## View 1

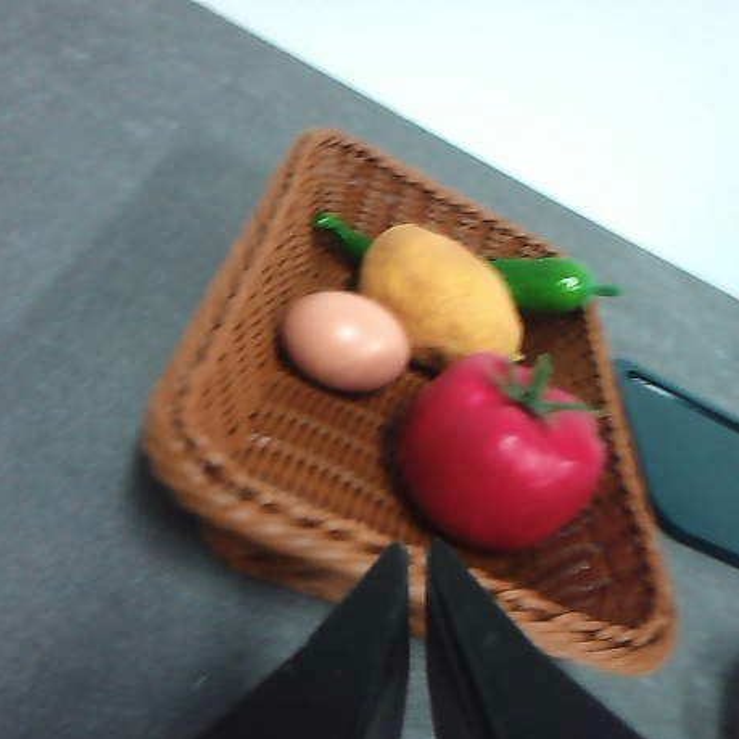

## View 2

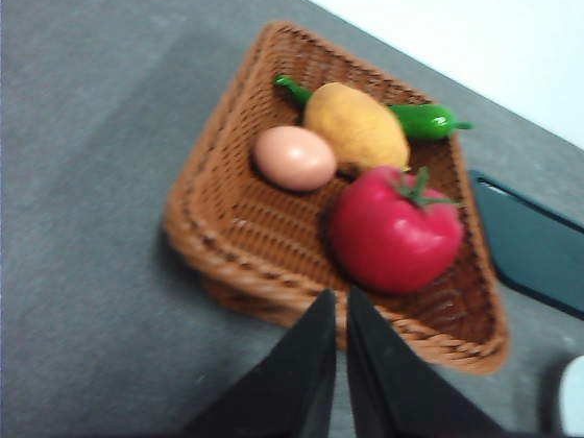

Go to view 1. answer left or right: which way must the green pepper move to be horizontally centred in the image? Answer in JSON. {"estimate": "left"}
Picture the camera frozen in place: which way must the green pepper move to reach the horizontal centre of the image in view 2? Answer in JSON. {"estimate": "left"}
